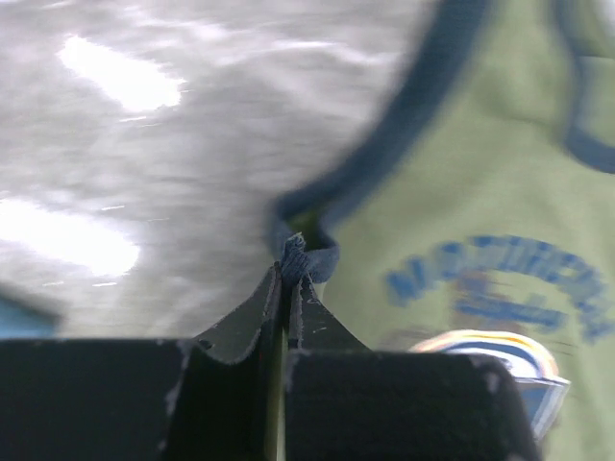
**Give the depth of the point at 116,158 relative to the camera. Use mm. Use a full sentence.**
The point at 116,158 has a depth from the camera of 176 mm.

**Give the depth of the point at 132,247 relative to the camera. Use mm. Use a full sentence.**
The point at 132,247 has a depth from the camera of 189 mm.

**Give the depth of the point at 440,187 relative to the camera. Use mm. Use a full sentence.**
The point at 440,187 has a depth from the camera of 216 mm.

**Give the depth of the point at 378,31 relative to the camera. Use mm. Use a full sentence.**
The point at 378,31 has a depth from the camera of 195 mm.

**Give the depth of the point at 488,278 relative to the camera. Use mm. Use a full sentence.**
The point at 488,278 has a depth from the camera of 241 mm.

